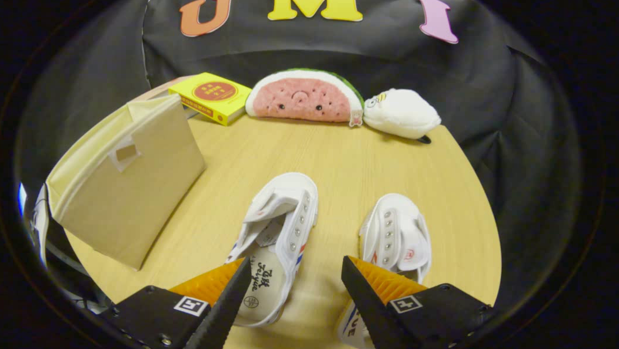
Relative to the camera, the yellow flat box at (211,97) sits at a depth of 17.3 in.
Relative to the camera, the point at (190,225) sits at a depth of 9.3 in.
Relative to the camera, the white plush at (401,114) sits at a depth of 14.7 in.
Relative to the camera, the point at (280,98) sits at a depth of 16.0 in.
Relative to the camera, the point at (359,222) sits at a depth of 9.8 in.
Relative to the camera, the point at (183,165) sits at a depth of 10.5 in.
